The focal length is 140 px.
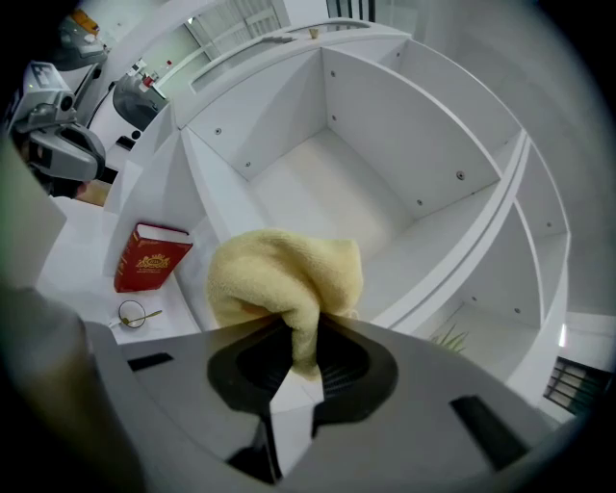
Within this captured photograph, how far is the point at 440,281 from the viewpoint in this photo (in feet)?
0.329

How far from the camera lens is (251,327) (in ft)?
0.233

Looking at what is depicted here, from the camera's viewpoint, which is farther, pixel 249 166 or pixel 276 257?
pixel 249 166

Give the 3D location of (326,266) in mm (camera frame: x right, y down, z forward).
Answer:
(11, 14, 92)

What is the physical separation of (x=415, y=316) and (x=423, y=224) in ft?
0.720

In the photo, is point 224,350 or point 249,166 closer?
point 224,350

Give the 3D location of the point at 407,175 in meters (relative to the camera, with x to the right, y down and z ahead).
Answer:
(0.212, -0.147, 0.261)

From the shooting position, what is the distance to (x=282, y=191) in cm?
39.0

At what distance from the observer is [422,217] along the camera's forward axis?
296mm

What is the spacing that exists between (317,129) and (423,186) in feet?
1.124

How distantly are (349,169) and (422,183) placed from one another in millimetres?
191

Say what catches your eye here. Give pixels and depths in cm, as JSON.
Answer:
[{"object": "cloth", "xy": [284, 274], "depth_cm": 9.4}, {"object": "shelf", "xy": [327, 194], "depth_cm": 37.0}]

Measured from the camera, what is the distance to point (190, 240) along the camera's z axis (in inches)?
14.82

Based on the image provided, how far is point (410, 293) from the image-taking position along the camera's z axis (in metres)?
0.105

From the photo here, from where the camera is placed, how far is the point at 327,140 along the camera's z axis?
1.258 ft

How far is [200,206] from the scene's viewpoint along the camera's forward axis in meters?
0.353

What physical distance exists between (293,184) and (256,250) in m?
0.340

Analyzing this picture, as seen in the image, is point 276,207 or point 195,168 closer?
point 195,168
